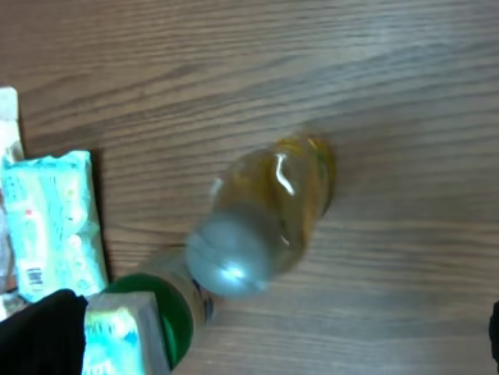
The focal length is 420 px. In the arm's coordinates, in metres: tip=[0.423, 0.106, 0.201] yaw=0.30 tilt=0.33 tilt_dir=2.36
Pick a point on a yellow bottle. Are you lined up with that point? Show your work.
Yellow bottle: at (248, 241)
Spot straight below the gripper: (344, 171)
Error right in the picture ~ -0.023 m
Error up in the picture ~ 0.002 m
Picture right, in the arm's axes = (cos(yaw), sin(yaw)) = (cos(0.30), sin(0.30)) = (0.955, 0.296)
Picture up, in the arm's axes = (-sin(yaw), cos(yaw)) = (-0.296, 0.955)
Move = error right * picture right + error up * picture up = -0.023 * (0.955, 0.296) + 0.002 * (-0.296, 0.955) = (-0.023, -0.005) m
Target = tip + move = (0.423, 0.106) + (-0.023, -0.005) = (0.400, 0.101) m
Length of the move = sqrt((-0.023)**2 + (-0.005)**2) = 0.024 m
Lined up (within 0.02 m)? 0.024 >= 0.02, so no
